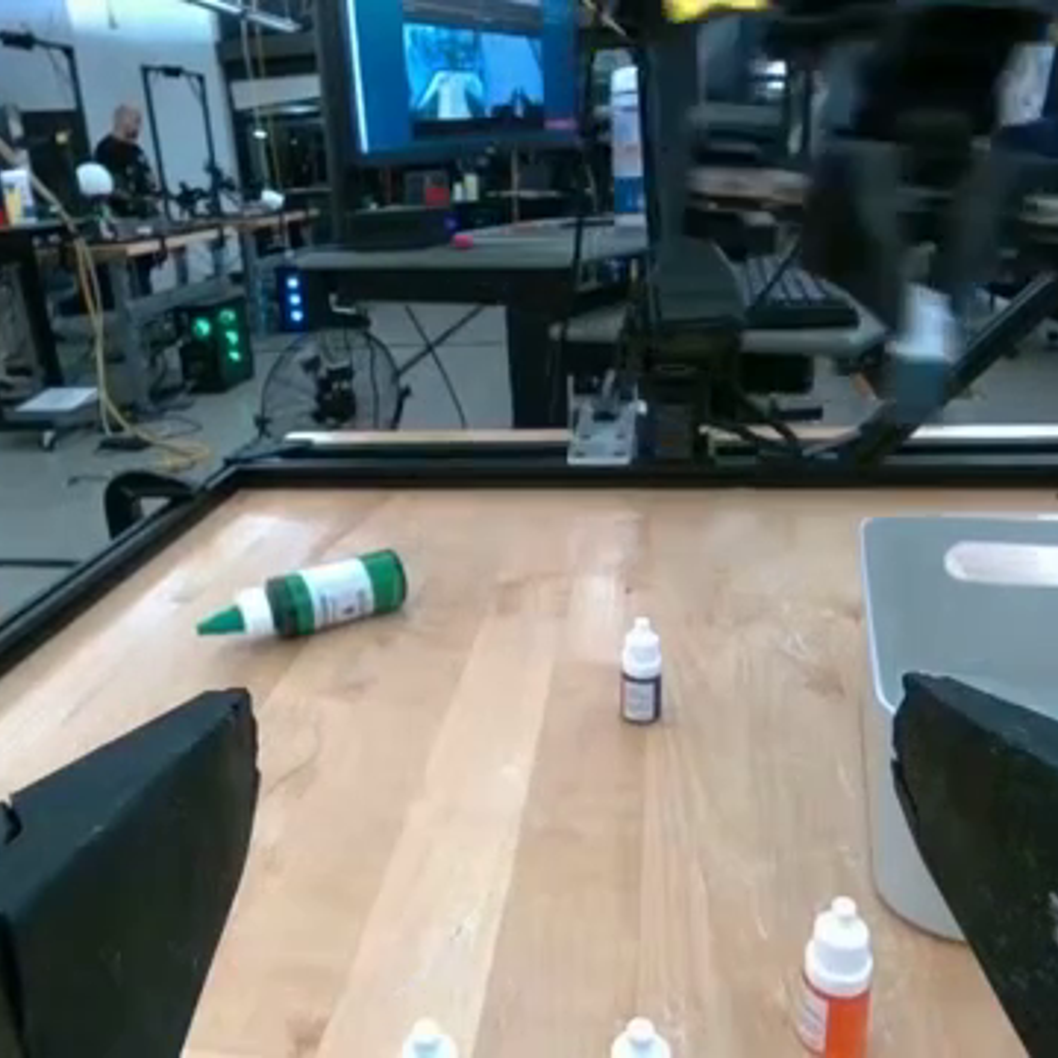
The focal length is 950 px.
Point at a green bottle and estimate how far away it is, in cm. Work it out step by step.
Position in the image: (339, 592)
Endpoints: (197, 629), (405, 577)
Apparent span = sqrt((405 - 197)^2 + (629 - 577)^2) = 214 px
Real span ≈ 12.1 cm
Depth = focal length * real span / apparent span = 950 * 12.1 / 214 = 53.7 cm
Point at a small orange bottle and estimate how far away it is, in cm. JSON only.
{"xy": [836, 980], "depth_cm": 26.0}
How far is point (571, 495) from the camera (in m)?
0.746
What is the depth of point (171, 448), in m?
3.893
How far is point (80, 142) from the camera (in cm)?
416.3
